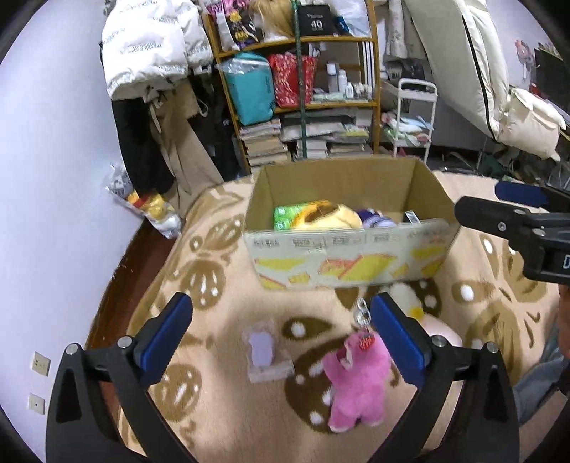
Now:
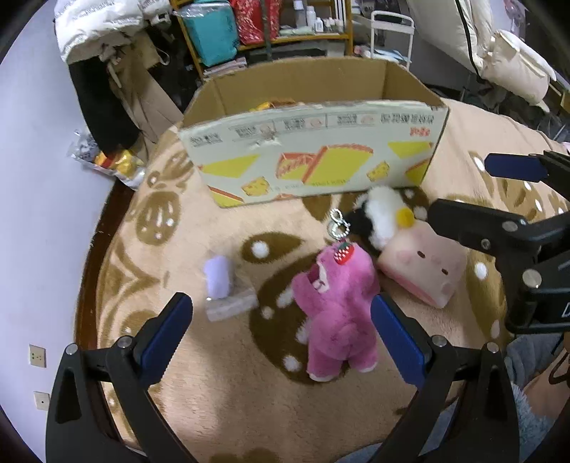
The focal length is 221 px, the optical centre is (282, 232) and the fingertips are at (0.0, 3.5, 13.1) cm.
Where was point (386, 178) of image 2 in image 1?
[405, 274]
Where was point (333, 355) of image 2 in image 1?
[350, 414]
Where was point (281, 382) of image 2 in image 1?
[305, 431]
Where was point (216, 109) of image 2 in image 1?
[265, 199]
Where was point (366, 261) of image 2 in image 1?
[383, 348]
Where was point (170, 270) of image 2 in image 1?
[214, 334]
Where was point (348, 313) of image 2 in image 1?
[365, 385]
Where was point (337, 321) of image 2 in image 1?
[356, 390]
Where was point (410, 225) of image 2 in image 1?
[420, 318]
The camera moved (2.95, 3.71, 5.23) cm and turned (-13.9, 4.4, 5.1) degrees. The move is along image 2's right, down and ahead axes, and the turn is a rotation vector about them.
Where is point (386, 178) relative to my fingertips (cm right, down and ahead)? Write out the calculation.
Same point in image 1: (405, 274)
Lens distortion: too large to triangulate
Estimated depth ≈ 21.5 cm
Right of the camera ≈ 11.3 cm
Down from the camera ≈ -5.8 cm
From the fingertips = (right, down, depth) - fingertips = (11.3, -5.8, 21.5) - (0.0, 3.5, 13.1) = (11.3, -9.3, 8.4) cm
Would closing now pinch that exact spot? no
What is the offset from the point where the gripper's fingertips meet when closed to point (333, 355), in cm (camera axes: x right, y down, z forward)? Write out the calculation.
Same point in image 1: (350, 414)
Lens distortion: too large to triangulate
Estimated depth ≈ 14.1 cm
Right of the camera ≈ 3.8 cm
Down from the camera ≈ 9.1 cm
From the fingertips = (right, down, depth) - fingertips = (3.8, 9.1, 14.1) - (0.0, 3.5, 13.1) = (3.8, 5.6, 1.0) cm
Would closing now pinch that exact spot? no
